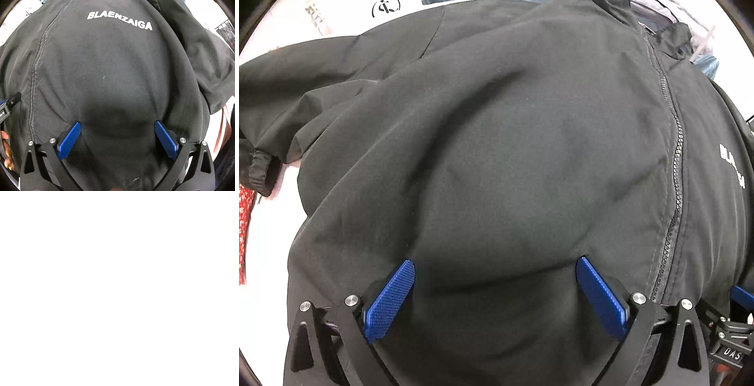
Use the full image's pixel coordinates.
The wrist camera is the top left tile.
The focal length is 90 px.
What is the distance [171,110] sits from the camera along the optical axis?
9.7 centimetres

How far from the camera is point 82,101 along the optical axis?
10.2 cm

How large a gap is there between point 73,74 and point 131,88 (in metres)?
0.07

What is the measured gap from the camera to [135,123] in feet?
0.34

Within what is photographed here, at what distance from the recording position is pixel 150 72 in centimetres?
10.0

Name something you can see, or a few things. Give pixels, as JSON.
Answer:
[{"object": "dark wire rack", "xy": [226, 30]}]

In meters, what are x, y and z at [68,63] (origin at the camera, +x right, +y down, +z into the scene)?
(-0.064, -0.042, 0.101)

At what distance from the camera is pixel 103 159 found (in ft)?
0.32

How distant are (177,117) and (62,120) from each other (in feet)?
0.50

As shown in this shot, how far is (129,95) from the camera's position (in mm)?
101

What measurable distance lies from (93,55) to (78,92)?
48mm

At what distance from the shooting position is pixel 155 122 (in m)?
0.10

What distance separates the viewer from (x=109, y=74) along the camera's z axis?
0.328 ft

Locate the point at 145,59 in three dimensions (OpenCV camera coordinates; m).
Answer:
(0.034, -0.043, 0.099)

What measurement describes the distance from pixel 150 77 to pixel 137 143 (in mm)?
84
